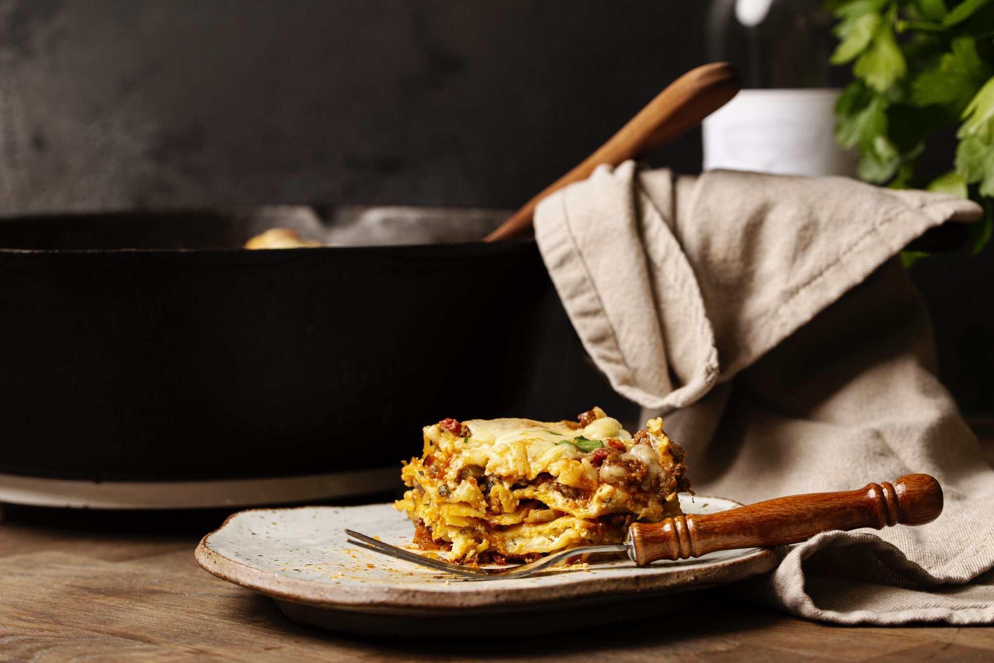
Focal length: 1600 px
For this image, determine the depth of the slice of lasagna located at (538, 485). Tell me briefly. Depth: 571 mm.
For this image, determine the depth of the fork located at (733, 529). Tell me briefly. Depth: 548 mm.
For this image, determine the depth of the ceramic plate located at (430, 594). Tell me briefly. Depth: 516 mm.
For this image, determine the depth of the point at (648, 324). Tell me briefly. Depth: 686 mm.
